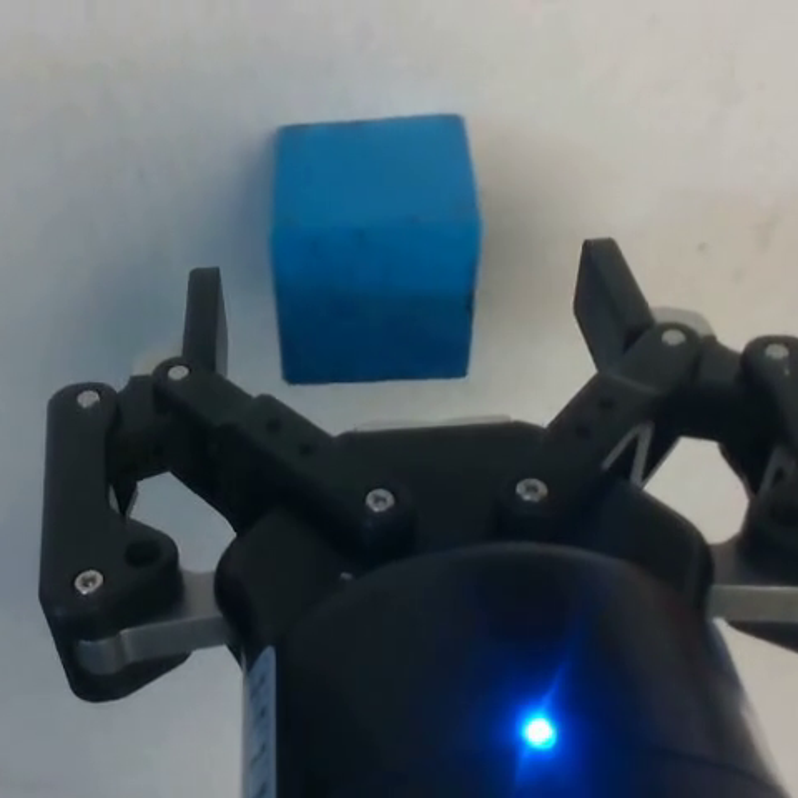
Prompt: Length of the blue cube? Report lengths in mm. Number only.
Response: 68

Prompt: Can you tell whether the blue cube is broader than 80 millimetres?
Response: No.

